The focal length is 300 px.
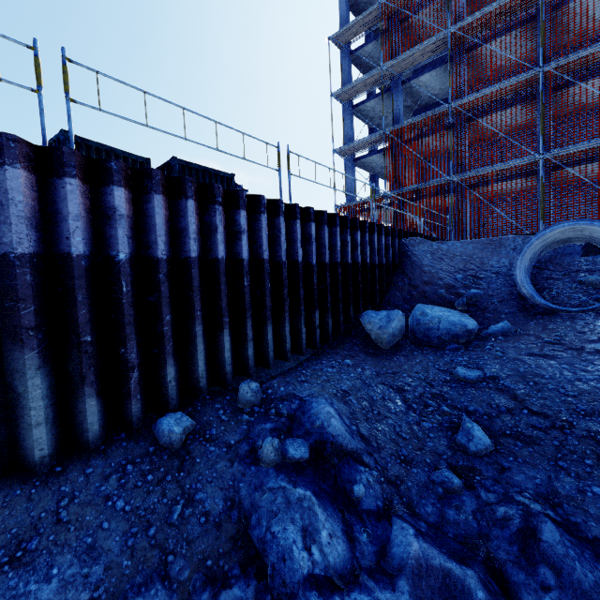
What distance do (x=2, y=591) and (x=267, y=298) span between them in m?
4.54

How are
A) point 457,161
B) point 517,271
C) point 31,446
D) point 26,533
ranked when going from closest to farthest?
point 26,533
point 31,446
point 517,271
point 457,161

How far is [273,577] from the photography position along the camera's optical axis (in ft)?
9.30

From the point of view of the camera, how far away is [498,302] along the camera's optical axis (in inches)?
323

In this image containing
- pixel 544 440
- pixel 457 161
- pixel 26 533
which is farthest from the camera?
pixel 457 161

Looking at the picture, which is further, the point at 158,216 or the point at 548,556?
the point at 158,216

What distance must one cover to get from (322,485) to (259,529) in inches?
35.7

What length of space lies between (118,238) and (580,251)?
13.4 metres

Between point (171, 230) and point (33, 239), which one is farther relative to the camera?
point (171, 230)

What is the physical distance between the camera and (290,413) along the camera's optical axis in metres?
4.55

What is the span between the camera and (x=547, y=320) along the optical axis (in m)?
6.79

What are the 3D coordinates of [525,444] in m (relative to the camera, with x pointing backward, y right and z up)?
(-4.25, 3.19, -2.05)

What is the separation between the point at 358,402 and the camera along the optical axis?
5129 millimetres

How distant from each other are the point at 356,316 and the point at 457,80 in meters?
18.2

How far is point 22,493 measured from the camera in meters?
3.12

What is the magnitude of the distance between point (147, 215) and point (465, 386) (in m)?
5.97

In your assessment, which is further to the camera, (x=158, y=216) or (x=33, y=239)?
(x=158, y=216)

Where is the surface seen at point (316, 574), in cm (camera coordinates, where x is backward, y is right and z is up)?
(-289, 16, -264)

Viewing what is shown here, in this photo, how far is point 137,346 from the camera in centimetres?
411

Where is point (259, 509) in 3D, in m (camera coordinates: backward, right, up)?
(-3.31, -0.45, -2.31)

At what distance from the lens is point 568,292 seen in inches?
296

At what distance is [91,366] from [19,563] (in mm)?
1843

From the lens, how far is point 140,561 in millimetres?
2848
